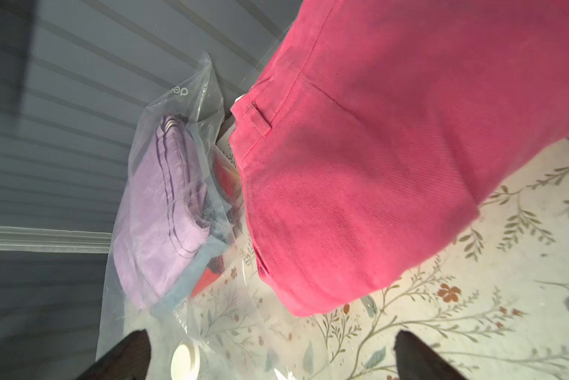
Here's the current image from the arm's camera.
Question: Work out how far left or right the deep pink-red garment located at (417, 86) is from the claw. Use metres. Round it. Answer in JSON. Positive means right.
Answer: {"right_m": 0.09}

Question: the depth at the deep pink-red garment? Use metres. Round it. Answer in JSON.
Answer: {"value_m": 0.16}

